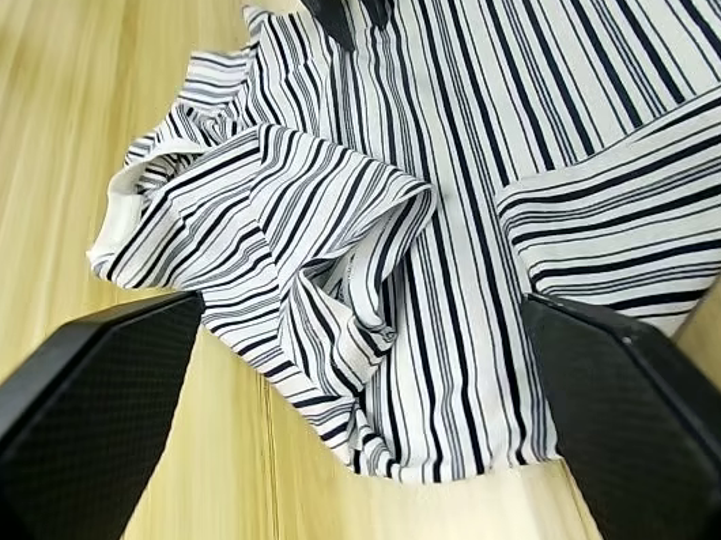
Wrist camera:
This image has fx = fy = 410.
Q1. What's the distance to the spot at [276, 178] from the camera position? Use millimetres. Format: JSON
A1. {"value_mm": 262}

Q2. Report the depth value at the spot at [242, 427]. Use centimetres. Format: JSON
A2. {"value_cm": 21.9}

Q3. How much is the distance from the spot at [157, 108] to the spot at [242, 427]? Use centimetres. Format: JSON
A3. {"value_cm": 33.3}

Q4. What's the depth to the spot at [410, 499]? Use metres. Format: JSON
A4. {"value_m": 0.163}

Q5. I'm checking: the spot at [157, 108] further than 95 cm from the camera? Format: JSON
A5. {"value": false}

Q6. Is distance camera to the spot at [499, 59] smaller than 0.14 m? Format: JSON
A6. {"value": false}

